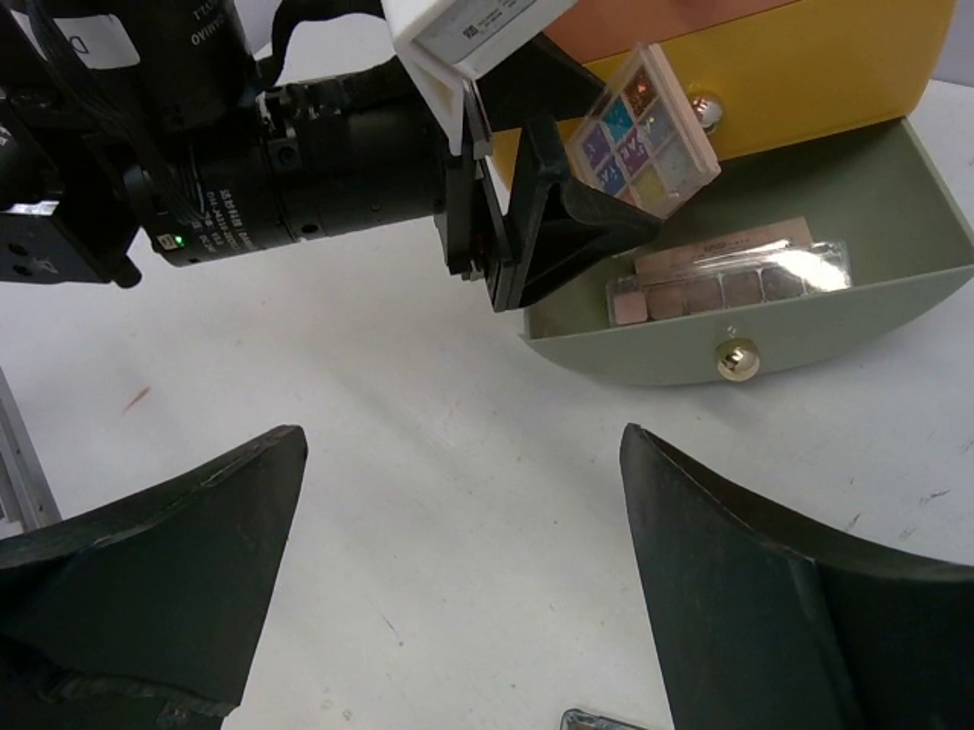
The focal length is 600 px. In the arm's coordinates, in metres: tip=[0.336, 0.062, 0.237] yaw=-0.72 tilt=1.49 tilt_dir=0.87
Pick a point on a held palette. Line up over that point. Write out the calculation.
Held palette: pixel (649, 130)
Spot straight below the gripper: (595, 622)
Gap right in the image ≈ 0.068 m
Gap up in the image ≈ 0.173 m
Image right, in the arm's axes = (cos(yaw), sin(yaw)) = (cos(-0.72), sin(-0.72)) = (0.752, -0.659)
Image up, in the arm's axes = (-sin(yaw), cos(yaw)) = (0.659, 0.752)
Move = gap right · image right + gap up · image up = 0.068 · (0.752, -0.659) + 0.173 · (0.659, 0.752) = (0.165, 0.085) m
Target = tip + move = (0.336, 0.062) + (0.165, 0.085) = (0.501, 0.147) m
Distance to move = √(0.165² + 0.085²) = 0.186 m
Lined up already (within 0.02 m)? 0.186 ≥ 0.02, so no
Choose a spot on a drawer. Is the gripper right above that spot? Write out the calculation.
Drawer: pixel (853, 327)
Spot straight below the gripper: (595, 622)
Gap right in the image ≈ 0.155 m
Gap up in the image ≈ 0.122 m
Image right, in the arm's axes = (cos(yaw), sin(yaw)) = (cos(-0.72), sin(-0.72)) = (0.752, -0.659)
Image up, in the arm's axes = (-sin(yaw), cos(yaw)) = (0.659, 0.752)
Move = gap right · image right + gap up · image up = 0.155 · (0.752, -0.659) + 0.122 · (0.659, 0.752) = (0.197, -0.010) m
Target = tip + move = (0.336, 0.062) + (0.197, -0.010) = (0.533, 0.052) m
Distance to move = √(0.197² + (-0.010)²) = 0.197 m
Lined up (within 0.02 m)? 0.197 ≥ 0.02, so no
